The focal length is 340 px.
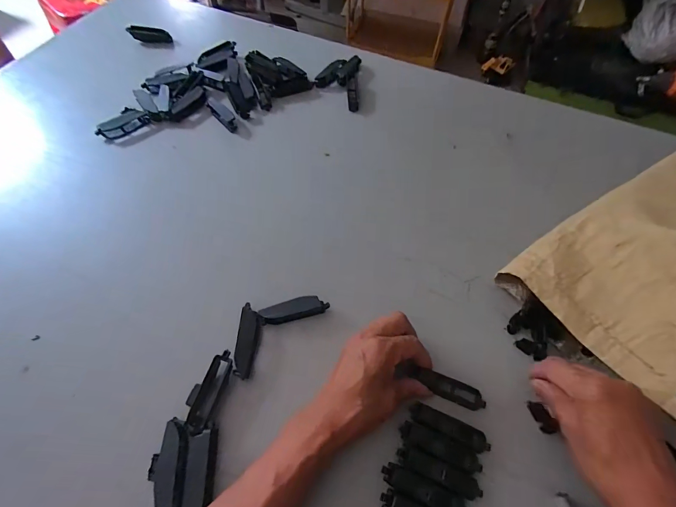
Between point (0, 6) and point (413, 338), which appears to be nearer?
point (413, 338)

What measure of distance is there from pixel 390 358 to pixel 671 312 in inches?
9.99

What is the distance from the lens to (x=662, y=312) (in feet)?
0.987

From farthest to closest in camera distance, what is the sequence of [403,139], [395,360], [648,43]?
1. [648,43]
2. [403,139]
3. [395,360]

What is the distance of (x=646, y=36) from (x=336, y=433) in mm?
1681

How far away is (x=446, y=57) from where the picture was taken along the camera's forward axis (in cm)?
159.1

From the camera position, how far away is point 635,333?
30.2cm

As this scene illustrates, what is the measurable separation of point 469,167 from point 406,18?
133.0 cm

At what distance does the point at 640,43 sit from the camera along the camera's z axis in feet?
3.931

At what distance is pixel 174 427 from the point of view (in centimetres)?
30.1

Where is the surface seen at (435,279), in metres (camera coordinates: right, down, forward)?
(0.117, 0.031, 0.402)

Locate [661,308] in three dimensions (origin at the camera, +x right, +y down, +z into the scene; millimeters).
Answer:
(292, 50, 303)

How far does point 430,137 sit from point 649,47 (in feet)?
4.323

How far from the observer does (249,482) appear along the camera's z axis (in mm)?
266

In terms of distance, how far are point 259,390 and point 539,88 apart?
167.3 cm

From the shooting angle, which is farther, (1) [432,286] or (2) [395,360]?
(1) [432,286]

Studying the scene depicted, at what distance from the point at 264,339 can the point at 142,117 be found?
0.398 m

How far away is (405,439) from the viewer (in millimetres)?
302

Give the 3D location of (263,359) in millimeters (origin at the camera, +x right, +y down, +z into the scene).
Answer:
(-77, 110, 348)

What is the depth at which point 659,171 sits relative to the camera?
1.390 feet

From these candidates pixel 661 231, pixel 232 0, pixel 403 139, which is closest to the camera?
pixel 661 231

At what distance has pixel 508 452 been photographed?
1.006ft

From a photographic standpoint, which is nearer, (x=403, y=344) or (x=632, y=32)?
(x=403, y=344)
